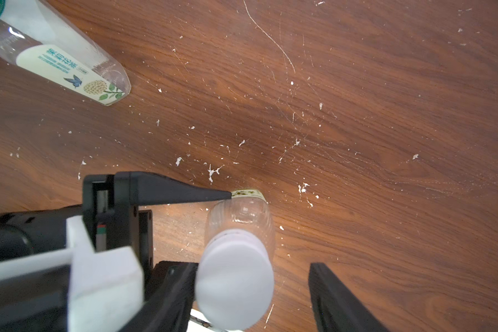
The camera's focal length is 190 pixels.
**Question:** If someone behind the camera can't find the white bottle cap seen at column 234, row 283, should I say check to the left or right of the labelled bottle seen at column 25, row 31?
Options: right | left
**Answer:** right

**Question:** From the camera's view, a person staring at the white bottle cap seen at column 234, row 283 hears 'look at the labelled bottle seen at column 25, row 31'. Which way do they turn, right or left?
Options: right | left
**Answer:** left

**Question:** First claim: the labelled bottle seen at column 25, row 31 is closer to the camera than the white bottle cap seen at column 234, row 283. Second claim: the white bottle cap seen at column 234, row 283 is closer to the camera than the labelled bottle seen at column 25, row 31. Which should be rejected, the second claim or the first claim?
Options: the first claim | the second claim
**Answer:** the first claim

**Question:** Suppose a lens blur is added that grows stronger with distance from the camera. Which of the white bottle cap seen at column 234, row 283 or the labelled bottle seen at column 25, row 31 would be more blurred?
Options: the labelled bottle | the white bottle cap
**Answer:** the labelled bottle

